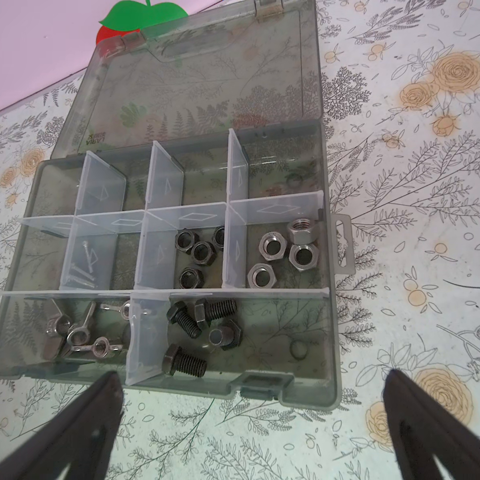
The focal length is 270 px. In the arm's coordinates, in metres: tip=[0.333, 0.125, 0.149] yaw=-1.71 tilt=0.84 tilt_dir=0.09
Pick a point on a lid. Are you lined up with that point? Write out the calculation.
Lid: at (216, 71)
Spot straight below the gripper: (296, 362)
Offset right in the image ~ -0.081 m
Offset up in the image ~ 0.306 m
Image right, in the arm's axes = (cos(yaw), sin(yaw)) = (cos(-1.71), sin(-1.71)) = (-0.139, -0.990)
Image up, in the arm's axes = (-sin(yaw), cos(yaw)) = (0.990, -0.139)
Move = offset right * image right + offset up * image up = -0.081 * (-0.139, -0.990) + 0.306 * (0.990, -0.139) = (0.314, 0.038) m
New position = tip + move = (0.333, 0.125) + (0.314, 0.038) = (0.647, 0.163) m
Distance to move = sqrt(0.314**2 + 0.038**2) = 0.316 m
Lined up (within 0.02 m)? 0.316 >= 0.02, so no
